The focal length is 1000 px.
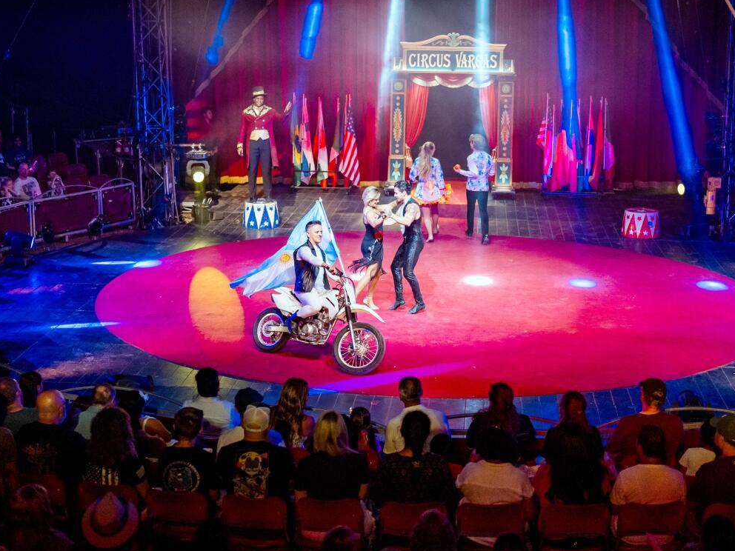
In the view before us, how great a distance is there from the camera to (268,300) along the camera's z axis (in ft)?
39.6

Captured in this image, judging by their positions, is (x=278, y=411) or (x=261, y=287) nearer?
(x=278, y=411)

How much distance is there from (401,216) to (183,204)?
24.4ft

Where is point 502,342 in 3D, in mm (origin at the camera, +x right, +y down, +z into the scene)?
(1407, 698, 10433)

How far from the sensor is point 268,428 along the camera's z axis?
5705mm

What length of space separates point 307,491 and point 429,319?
6.04 m

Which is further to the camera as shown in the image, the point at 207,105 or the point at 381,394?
the point at 207,105

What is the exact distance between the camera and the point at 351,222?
1731cm

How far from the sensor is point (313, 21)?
20.7 m

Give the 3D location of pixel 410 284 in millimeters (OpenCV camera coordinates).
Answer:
(490, 96, 11315)

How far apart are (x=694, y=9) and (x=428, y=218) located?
8.56 meters

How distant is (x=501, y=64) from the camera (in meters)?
19.8

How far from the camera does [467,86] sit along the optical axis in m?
21.3

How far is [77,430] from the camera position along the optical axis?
618 centimetres

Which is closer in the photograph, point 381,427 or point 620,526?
point 620,526

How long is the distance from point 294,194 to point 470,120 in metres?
4.48

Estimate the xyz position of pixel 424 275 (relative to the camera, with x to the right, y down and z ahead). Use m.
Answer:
(0.75, 0.00, 13.22)

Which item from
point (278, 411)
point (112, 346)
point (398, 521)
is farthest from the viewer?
point (112, 346)

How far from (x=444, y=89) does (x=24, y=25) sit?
28.7 ft

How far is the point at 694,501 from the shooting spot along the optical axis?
5.49 metres

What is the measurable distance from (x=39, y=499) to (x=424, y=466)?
6.39ft

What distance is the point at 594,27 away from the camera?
66.7 ft

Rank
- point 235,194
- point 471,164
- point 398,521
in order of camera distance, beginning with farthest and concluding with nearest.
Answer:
point 235,194, point 471,164, point 398,521
